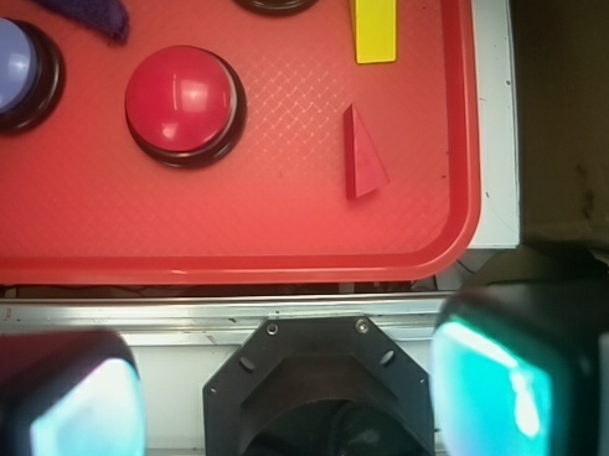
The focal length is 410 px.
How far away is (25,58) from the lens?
0.879 ft

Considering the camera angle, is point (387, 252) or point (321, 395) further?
point (387, 252)

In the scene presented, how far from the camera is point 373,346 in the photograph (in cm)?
28.5

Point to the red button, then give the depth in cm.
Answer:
[185,104], 27.1 cm

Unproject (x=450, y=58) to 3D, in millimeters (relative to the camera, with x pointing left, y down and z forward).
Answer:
(-113, -130, 308)

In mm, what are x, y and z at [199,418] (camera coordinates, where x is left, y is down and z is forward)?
(77, 140, 298)

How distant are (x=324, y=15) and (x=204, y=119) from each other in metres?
0.126

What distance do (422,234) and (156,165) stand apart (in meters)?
0.207

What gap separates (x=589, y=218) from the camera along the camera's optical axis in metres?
0.326

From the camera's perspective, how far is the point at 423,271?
30.2cm

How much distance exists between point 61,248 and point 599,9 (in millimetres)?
437

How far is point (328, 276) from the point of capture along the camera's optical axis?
0.978 ft

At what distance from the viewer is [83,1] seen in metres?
0.285

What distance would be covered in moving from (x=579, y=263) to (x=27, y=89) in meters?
0.460

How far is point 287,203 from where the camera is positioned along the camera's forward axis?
0.306 metres

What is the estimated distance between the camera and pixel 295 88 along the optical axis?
305mm

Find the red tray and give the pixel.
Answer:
[36,218]

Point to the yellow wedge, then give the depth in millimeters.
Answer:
(376,15), 292 millimeters

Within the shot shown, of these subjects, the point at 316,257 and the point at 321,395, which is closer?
the point at 321,395

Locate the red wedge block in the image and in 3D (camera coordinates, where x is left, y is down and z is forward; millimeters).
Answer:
(364, 155), at (-41, -49, 280)

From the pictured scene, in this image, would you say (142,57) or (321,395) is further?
(142,57)
